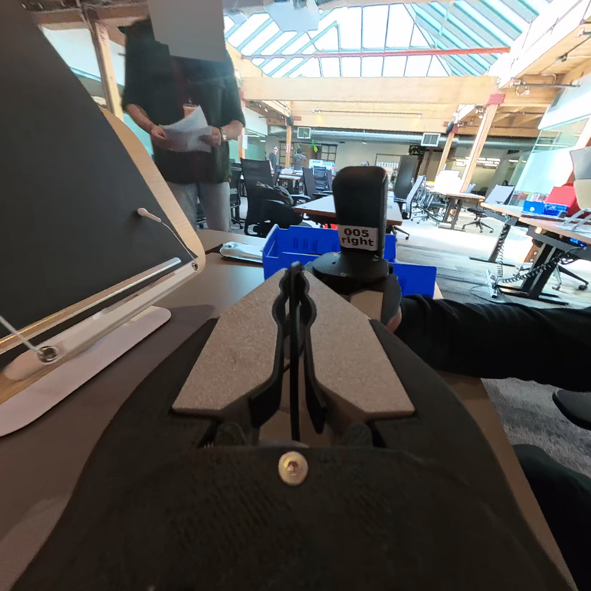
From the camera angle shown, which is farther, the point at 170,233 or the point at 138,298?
the point at 170,233

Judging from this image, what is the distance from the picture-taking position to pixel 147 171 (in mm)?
348

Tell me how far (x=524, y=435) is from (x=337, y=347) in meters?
1.560

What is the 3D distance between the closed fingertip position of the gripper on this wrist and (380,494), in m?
0.119

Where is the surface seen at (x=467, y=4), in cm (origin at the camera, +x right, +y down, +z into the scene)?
(274.1, -464.5, 395.3)

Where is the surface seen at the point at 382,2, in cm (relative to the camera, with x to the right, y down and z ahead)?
(107.4, -361.2, 306.2)

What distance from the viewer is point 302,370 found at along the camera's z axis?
304mm

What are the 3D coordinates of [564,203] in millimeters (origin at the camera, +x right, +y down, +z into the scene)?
(2625, -896, 2418)

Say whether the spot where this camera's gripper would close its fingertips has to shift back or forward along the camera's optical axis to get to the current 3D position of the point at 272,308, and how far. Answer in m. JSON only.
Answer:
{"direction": "back", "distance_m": 0.052}

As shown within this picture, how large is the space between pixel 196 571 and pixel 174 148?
1671 mm

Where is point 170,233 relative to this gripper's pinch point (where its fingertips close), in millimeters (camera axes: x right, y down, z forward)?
(-173, -71, 192)

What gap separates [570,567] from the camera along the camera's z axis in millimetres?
274

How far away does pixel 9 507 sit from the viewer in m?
0.169

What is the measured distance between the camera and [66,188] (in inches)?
9.41

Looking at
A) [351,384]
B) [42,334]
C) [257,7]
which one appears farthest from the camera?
[257,7]

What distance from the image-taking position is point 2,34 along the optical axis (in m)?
0.241

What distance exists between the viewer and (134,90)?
125.0cm

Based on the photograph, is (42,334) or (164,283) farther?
(164,283)

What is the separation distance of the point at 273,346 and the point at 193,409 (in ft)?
0.097

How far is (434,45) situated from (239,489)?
7540mm

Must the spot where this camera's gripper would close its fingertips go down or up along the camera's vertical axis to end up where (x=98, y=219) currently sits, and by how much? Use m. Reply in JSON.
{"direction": "up", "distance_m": 0.063}

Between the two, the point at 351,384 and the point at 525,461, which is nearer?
the point at 351,384

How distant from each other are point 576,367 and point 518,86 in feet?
24.269

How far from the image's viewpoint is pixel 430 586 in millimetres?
37

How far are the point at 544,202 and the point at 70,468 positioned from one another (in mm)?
3912

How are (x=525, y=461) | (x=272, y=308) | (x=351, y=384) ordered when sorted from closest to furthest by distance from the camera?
(x=351, y=384)
(x=272, y=308)
(x=525, y=461)

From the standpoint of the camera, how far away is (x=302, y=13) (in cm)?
291.5
